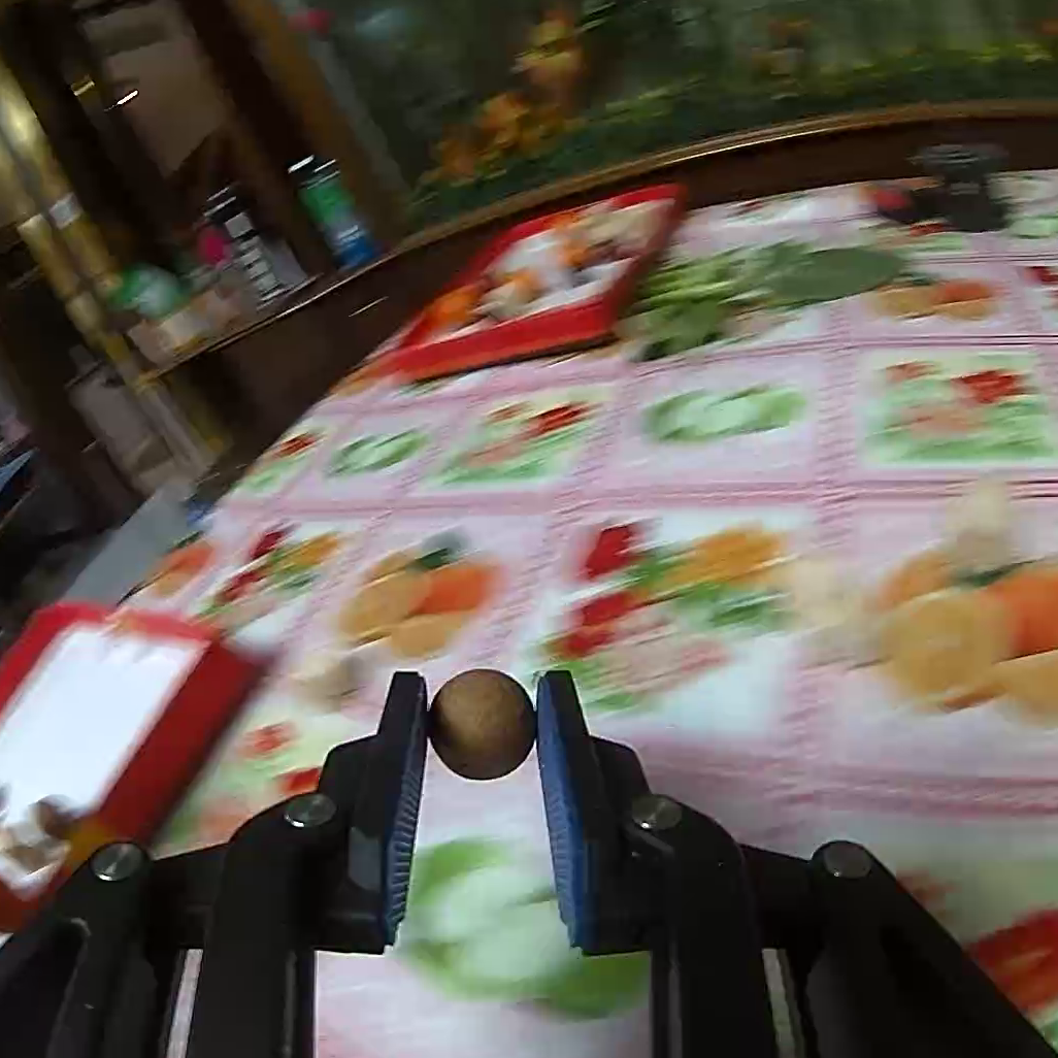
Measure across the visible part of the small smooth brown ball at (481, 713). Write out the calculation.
Actual span: about 2.1 cm
Edges: (481, 669), (481, 780)
Apparent span = 780 - 669 = 111 px
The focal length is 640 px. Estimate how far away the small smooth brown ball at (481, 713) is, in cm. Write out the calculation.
Depth = focal length * actual span / apparent span = 640 * 2.1 / 111 = 12.1 cm
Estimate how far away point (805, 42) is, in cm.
80.0
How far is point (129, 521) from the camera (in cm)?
333.3
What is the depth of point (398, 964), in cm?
15.3
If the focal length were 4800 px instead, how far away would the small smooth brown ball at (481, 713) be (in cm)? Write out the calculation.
Depth = focal length * actual span / apparent span = 4800 * 2.1 / 111 = 90.8 cm
